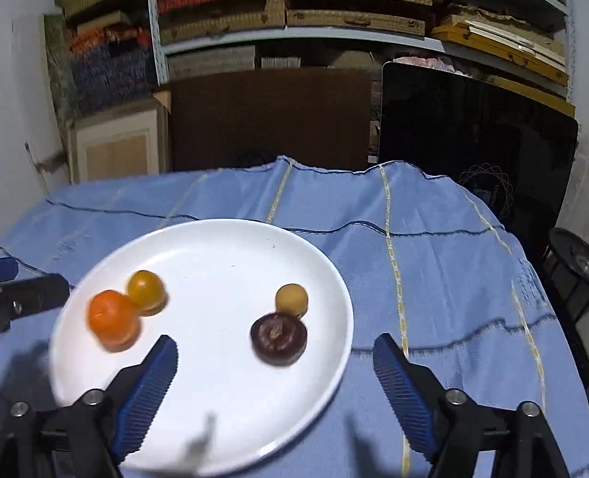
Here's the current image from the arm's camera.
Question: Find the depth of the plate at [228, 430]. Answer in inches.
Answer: 6.3 in

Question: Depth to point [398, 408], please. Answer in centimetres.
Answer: 8.2 cm

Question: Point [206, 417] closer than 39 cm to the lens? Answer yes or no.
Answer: yes

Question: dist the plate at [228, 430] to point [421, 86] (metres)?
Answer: 1.106 m

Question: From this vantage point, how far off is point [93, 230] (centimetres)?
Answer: 37.4 cm

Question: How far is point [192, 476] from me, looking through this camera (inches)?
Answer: 4.4 in

